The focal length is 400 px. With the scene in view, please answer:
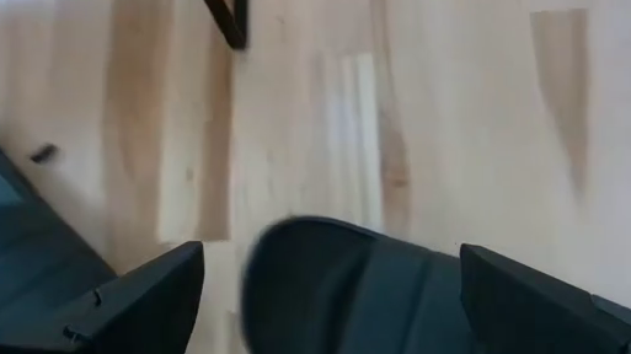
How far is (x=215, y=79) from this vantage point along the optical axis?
0.259m

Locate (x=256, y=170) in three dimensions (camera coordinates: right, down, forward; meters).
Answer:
(-0.036, -0.004, 0.243)

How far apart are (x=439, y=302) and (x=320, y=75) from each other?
154 mm

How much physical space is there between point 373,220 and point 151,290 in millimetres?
171

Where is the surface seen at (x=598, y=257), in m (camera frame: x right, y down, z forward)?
(0.155, 0.044, 0.220)

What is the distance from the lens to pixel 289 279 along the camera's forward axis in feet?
0.672

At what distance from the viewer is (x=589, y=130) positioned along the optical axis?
23.6cm

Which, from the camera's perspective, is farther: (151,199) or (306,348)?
(151,199)

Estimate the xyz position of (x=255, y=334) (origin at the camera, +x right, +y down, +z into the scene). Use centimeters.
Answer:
(-3.1, 8.0, 19.7)

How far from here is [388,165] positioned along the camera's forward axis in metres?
0.239

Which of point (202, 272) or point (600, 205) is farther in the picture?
point (600, 205)

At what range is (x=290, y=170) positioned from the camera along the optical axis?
24.1cm

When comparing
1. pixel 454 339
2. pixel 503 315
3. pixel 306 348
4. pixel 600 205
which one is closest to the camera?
pixel 503 315

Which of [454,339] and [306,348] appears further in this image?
[306,348]

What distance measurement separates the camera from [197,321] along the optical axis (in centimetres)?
22.4

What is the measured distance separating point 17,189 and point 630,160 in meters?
0.353

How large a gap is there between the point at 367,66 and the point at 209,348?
7.62 inches

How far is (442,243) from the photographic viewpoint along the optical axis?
22.6 cm

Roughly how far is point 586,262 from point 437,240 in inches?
3.16

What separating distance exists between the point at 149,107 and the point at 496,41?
0.223 metres

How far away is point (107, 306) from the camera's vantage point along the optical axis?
2.60 inches

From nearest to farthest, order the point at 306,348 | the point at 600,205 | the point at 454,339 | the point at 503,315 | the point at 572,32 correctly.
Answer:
the point at 503,315 < the point at 454,339 < the point at 306,348 < the point at 600,205 < the point at 572,32

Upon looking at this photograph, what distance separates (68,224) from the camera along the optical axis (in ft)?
0.785
